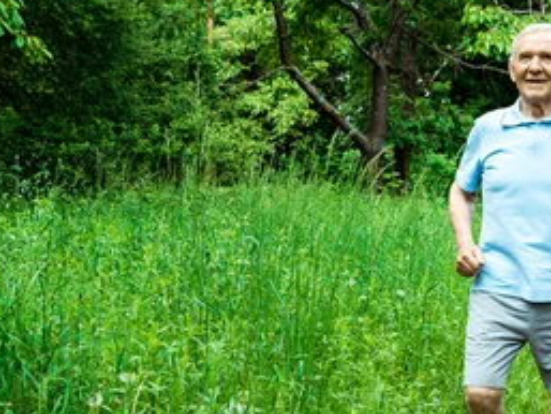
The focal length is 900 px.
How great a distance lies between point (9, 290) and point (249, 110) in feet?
55.8

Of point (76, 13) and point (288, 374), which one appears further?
point (76, 13)

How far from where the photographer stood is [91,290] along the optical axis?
4361 mm

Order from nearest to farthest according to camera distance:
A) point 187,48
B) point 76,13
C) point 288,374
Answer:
1. point 288,374
2. point 76,13
3. point 187,48

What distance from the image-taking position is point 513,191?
3.42 m

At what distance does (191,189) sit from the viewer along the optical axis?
7.12 m

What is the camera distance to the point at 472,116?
19102mm

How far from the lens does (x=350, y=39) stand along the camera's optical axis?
16777 mm

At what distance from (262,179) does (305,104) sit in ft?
41.8

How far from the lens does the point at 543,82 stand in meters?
3.37

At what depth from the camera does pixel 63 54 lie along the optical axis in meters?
14.2

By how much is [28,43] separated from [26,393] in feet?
18.5

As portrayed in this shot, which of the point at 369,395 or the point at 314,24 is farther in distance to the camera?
the point at 314,24

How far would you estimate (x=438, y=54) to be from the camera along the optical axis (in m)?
18.2

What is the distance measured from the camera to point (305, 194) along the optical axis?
7761mm

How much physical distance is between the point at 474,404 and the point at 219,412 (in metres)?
0.99

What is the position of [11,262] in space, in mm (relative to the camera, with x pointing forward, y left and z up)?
(4734, 1364, -289)

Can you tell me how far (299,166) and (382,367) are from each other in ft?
15.6

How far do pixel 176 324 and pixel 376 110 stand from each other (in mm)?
12514

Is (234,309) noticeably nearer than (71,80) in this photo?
Yes

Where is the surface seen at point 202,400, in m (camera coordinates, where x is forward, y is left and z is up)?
(3.22, 0.26, -0.69)

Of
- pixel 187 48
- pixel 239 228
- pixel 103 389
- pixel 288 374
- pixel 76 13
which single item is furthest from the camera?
pixel 187 48

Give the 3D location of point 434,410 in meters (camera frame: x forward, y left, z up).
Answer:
(4.23, -0.75, -0.96)
